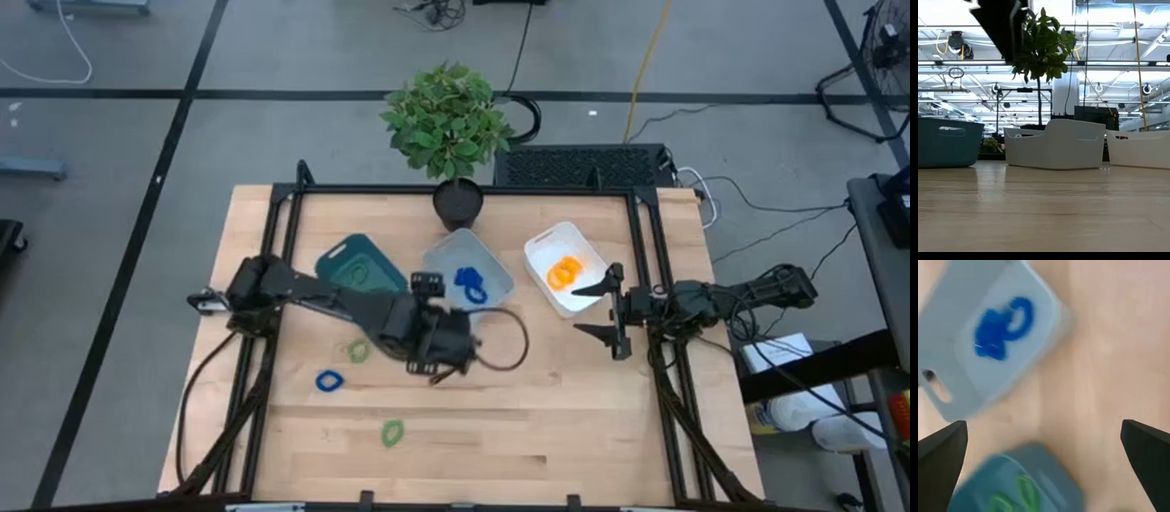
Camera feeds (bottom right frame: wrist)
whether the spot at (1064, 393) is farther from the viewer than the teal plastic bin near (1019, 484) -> No.
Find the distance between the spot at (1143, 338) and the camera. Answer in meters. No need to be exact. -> I'd say 0.25 meters.
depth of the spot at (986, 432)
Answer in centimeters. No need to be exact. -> Estimated at 36 centimeters.
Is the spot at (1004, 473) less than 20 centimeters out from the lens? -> No.
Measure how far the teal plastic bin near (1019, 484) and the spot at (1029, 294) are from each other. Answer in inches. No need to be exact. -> I'd say 11 inches.
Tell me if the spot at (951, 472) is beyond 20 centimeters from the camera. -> No.
